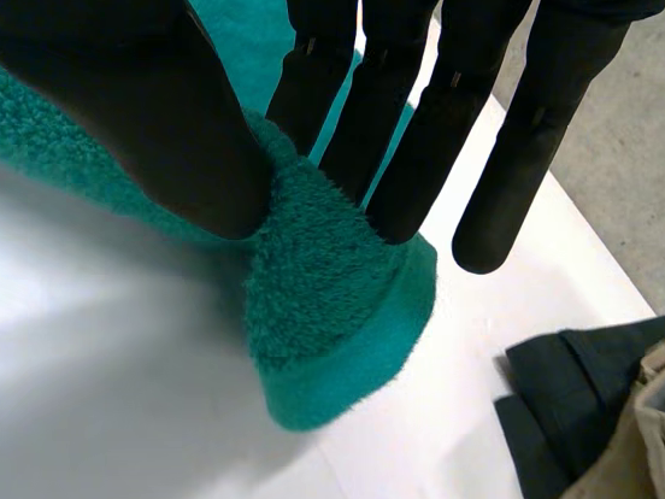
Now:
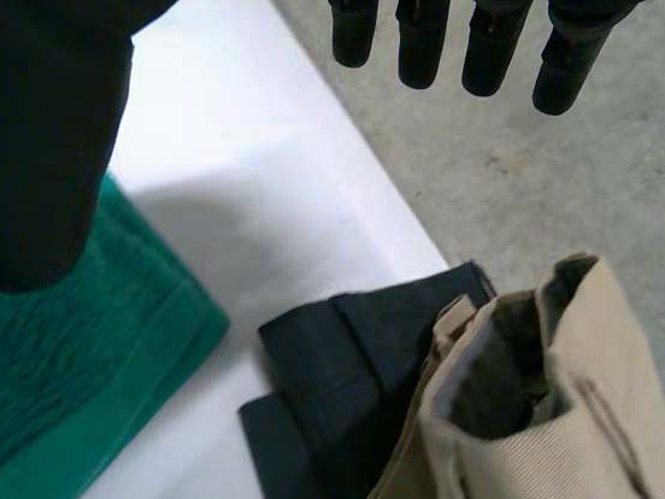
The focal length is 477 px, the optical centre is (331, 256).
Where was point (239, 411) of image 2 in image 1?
[494, 403]
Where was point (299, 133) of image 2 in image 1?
hidden
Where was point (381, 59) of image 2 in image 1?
[585, 124]
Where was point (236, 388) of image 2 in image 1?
[490, 388]
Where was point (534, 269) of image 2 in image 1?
out of view
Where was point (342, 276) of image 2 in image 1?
[556, 317]
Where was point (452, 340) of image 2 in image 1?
[657, 372]
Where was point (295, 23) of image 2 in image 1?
[505, 98]
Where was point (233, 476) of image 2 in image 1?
[495, 441]
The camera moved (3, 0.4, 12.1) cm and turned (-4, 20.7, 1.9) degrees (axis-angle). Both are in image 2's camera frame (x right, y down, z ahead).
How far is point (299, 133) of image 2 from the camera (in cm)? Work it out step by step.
Same point in image 1: hidden, so can't triangulate
Depth by eye ≈ 40.3 cm
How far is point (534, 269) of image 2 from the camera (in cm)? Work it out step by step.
Same point in image 1: out of view, so can't triangulate
Depth by eye ≈ 54.2 cm
